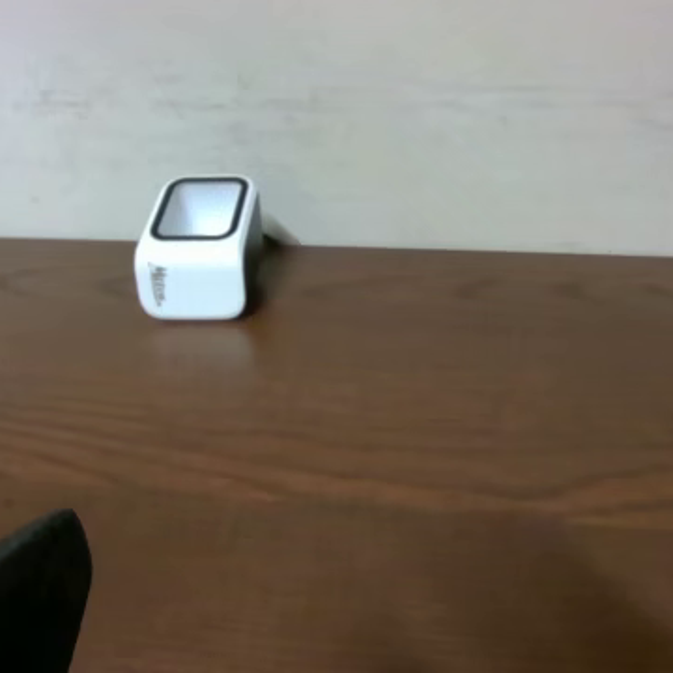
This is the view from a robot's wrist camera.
Centering the tool tip on the small white box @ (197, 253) calls for a sideways translation of 144 millimetres to the left.
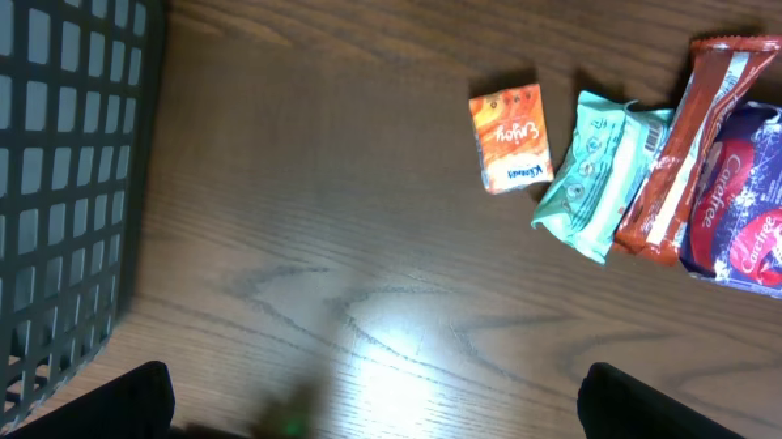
Centering the tool tip on the mint-green packet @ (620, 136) calls for a sideways translation of 177 millimetres to the right.
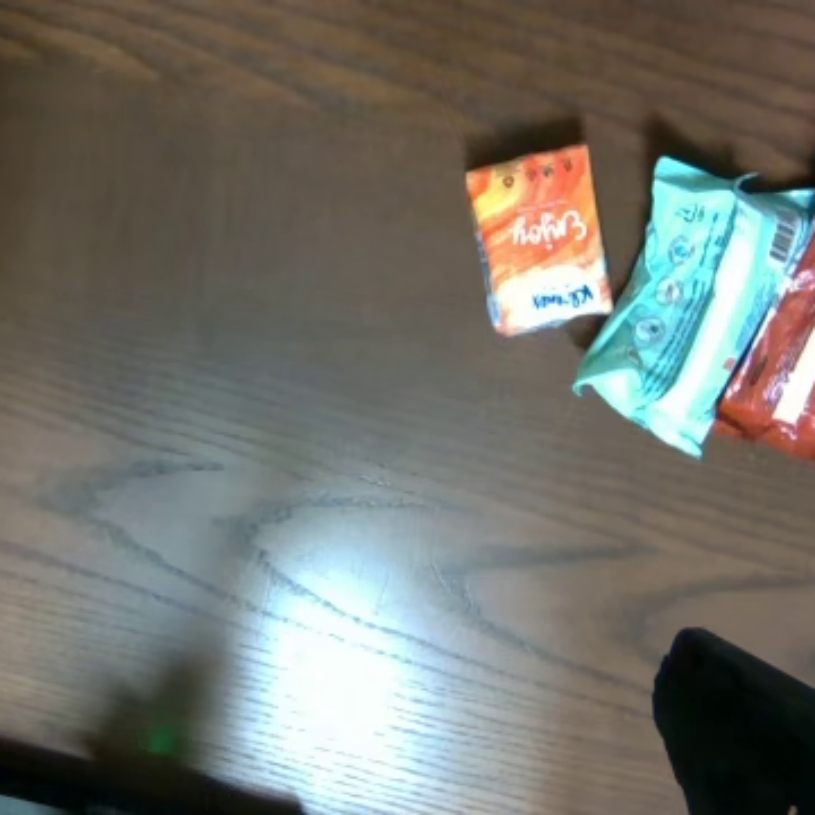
Centering the tool tip on the package @ (535, 207) calls for a sideways translation of 100 millimetres to the right.
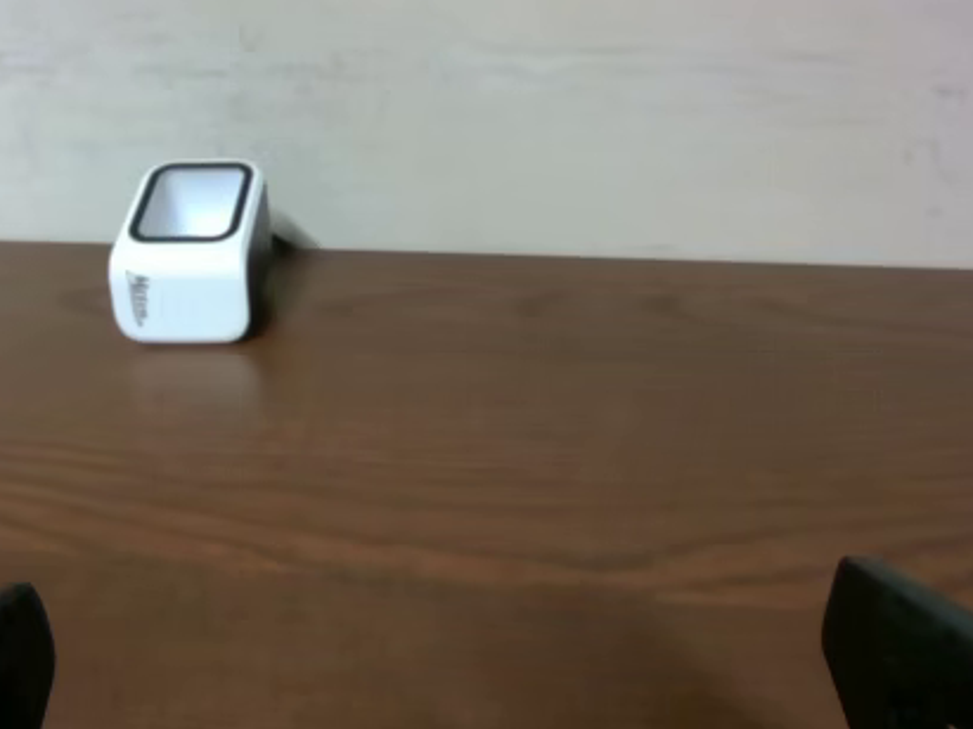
Centering the tool tip on the small white box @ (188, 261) calls for a sideways translation of 144 millimetres to the left.
